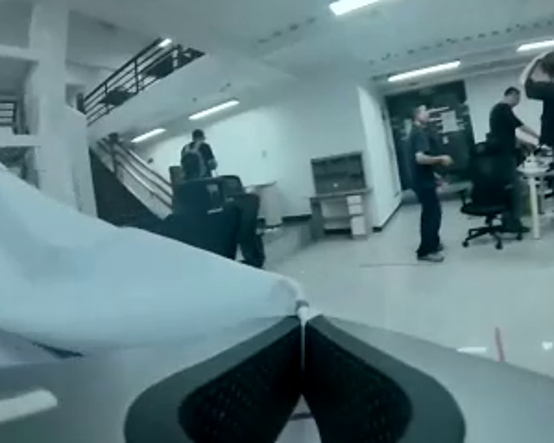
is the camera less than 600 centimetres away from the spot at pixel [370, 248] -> yes
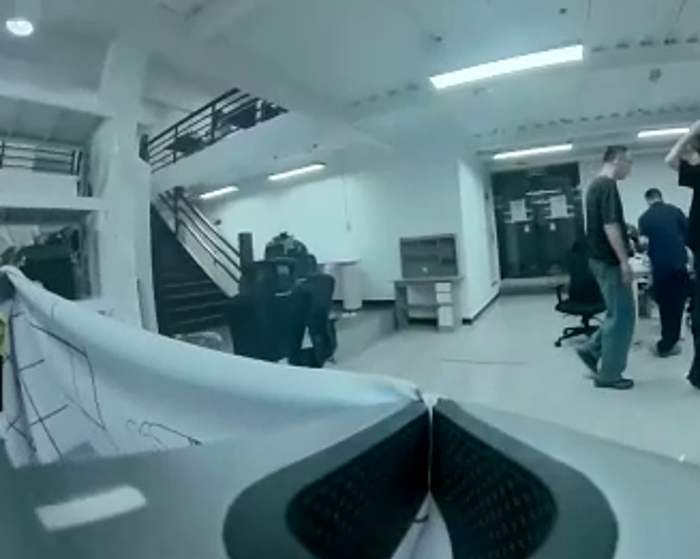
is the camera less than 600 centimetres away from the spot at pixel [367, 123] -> yes
